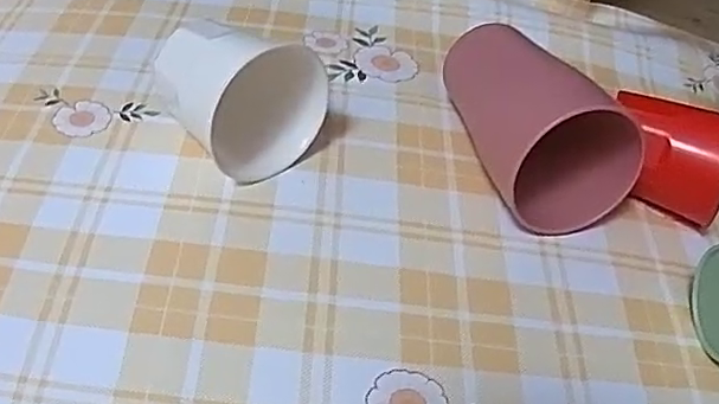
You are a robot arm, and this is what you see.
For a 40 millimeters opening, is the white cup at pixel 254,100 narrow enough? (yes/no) no
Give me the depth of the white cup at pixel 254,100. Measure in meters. 0.308 meters
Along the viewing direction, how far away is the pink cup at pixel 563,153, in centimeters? 35.4 centimeters
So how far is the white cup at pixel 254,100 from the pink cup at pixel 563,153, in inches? 6.1 inches
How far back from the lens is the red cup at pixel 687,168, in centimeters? 33.4 centimeters
